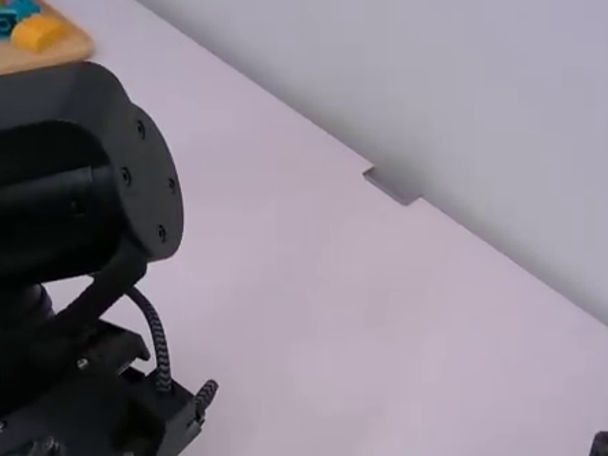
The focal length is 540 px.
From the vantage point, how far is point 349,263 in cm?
49.9

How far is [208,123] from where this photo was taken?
2.006 feet

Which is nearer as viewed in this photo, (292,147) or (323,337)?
(323,337)

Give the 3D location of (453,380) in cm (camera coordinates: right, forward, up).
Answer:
(12.2, 42.7, -12.4)

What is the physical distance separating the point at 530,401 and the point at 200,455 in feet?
0.88

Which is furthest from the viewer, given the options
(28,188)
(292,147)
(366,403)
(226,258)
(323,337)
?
(292,147)

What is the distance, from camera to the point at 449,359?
1.447ft

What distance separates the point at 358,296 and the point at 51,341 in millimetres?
293

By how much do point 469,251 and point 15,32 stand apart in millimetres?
559

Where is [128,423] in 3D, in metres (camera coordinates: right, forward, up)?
(-0.066, 0.199, -0.074)

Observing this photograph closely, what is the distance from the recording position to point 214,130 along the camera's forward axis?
0.60 m

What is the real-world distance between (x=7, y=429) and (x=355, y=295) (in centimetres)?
31.1

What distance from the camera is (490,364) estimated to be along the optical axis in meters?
0.45

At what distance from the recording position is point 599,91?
45.8 centimetres

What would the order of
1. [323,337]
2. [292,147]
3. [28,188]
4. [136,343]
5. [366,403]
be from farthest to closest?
[292,147] → [323,337] → [366,403] → [136,343] → [28,188]

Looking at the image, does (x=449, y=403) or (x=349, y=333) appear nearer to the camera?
(x=449, y=403)

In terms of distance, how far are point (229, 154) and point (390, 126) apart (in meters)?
0.19

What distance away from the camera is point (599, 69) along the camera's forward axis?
0.45 meters

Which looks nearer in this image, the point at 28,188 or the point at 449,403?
the point at 28,188

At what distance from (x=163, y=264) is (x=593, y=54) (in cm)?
40.1

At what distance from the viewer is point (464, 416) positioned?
402mm

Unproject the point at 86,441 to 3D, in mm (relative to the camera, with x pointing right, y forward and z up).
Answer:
(-79, 193, -78)

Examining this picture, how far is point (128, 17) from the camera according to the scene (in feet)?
2.47
